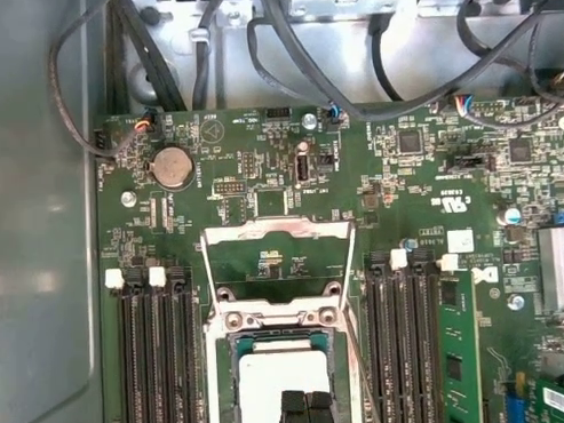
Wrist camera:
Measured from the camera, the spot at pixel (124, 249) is 0.229 m away.
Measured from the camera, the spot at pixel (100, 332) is 0.223 m away.
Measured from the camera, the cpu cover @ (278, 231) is 0.227 m away.
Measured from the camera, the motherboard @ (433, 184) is 0.236 m away.
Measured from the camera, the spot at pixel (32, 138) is 0.178 m away.
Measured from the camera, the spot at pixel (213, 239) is 0.223 m away.
